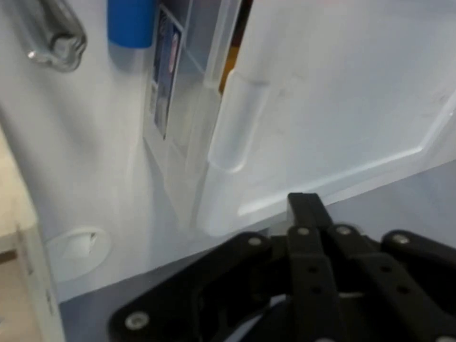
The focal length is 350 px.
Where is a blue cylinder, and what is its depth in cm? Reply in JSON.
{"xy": [133, 30], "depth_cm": 22.8}
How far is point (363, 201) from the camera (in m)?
0.865
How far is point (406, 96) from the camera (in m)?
0.292
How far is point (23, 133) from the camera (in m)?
0.255
